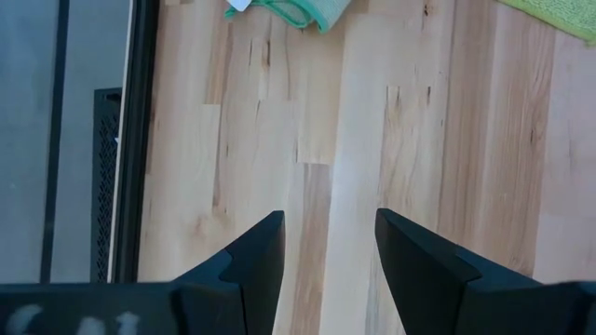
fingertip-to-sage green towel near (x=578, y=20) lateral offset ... 21 cm right
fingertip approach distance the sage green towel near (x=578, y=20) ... 17 cm
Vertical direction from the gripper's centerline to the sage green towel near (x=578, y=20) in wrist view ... Up
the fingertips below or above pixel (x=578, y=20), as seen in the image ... Below
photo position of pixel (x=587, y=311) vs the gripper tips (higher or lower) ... Lower
